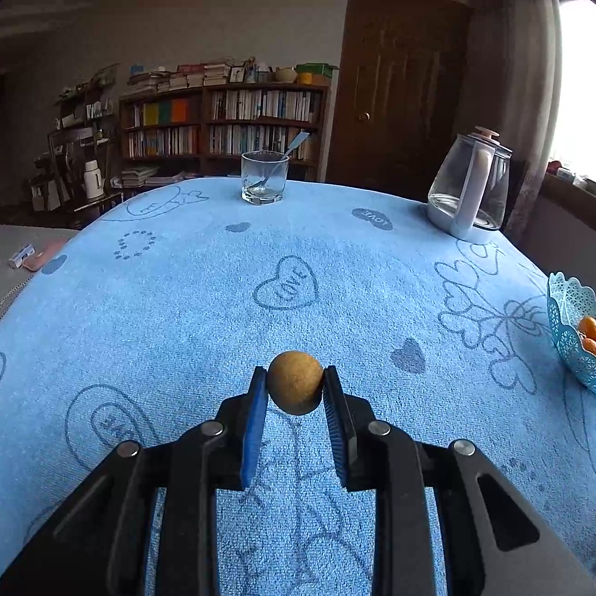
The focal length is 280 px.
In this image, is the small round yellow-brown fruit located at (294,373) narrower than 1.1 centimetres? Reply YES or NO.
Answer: NO.
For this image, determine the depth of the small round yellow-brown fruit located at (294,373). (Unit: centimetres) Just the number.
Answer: 11.1
